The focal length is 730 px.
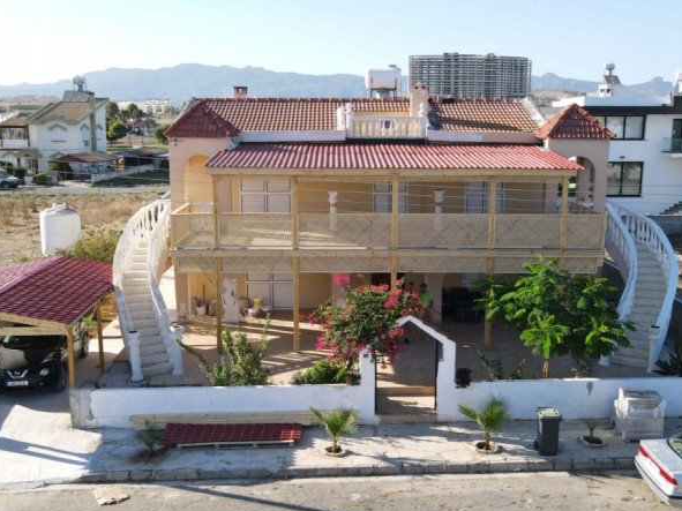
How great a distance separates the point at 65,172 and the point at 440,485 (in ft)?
185

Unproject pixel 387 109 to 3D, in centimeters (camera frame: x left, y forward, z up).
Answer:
(-141, 2233, 447)

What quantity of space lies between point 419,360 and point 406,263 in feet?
7.36

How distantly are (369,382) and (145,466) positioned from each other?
4130mm

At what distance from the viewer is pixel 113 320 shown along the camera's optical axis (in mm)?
20542

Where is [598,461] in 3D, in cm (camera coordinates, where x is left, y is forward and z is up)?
(-426, 1209, -342)

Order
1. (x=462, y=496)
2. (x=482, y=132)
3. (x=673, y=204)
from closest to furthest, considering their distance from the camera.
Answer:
(x=462, y=496) < (x=482, y=132) < (x=673, y=204)

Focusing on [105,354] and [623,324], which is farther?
[105,354]

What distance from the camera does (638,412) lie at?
12.7 metres

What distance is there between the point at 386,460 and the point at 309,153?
26.8ft

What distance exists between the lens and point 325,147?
18.9m

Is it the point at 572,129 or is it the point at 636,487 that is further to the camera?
the point at 572,129

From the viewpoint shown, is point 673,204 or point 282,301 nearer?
point 282,301

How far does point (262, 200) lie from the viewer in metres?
20.1

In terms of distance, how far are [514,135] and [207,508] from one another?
13255 millimetres

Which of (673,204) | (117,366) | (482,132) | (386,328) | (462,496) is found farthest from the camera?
(673,204)

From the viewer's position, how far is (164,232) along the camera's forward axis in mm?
19442

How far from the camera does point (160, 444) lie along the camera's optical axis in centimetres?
1266

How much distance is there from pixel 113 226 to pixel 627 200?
25226 millimetres

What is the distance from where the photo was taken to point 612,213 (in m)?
19.3

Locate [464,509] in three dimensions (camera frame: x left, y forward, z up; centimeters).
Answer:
(-183, 1085, -377)

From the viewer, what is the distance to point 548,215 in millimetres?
16641

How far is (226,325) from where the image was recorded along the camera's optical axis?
19377 mm
